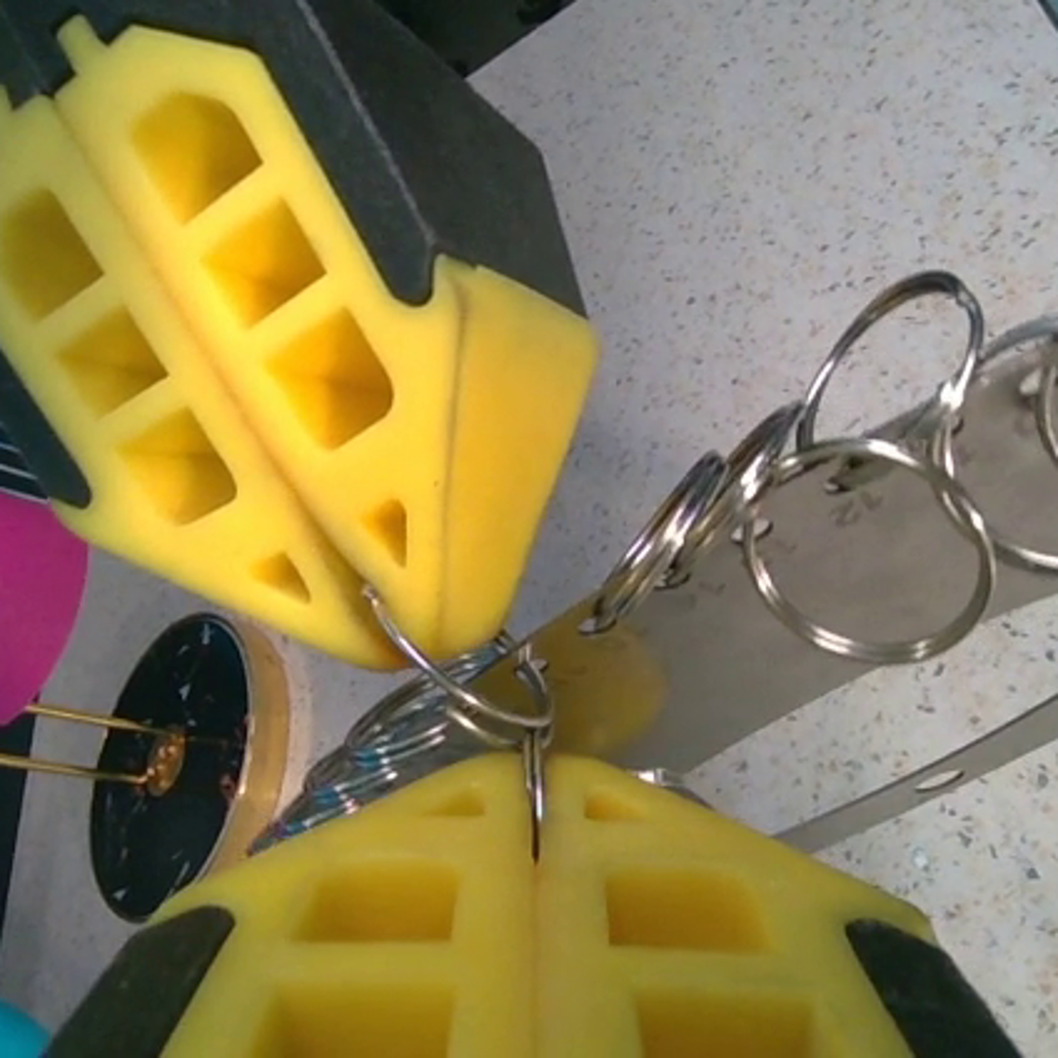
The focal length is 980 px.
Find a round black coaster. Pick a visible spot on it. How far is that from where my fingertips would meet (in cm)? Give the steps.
Where the fingertips would meet: pixel (539, 814), depth ≈ 9.3 cm
Round black coaster: pixel (153, 834), depth ≈ 48.2 cm
Ahead = object depth − fingertip depth = 48.2 − 9.3 = 38.9 cm
Right of the fingertips ≈ -18.8 cm
Down from the fingertips ≈ 15.4 cm
Total distance = √(ahead² + right² + down²) = √(38.9² + (-18.8)² + 15.4²) = 45.9 cm
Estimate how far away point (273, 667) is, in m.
0.487
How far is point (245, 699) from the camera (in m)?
0.468
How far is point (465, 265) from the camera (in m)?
0.084
